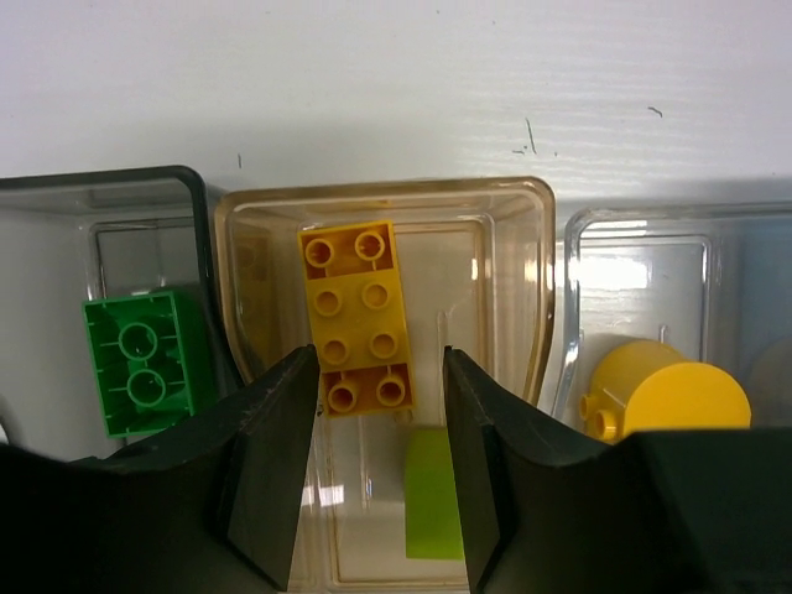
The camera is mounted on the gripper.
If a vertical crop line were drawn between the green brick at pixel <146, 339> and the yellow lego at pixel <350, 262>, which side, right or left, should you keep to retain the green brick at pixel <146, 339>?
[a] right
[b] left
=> b
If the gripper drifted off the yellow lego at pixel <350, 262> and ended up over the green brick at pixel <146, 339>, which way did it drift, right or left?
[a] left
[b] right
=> a
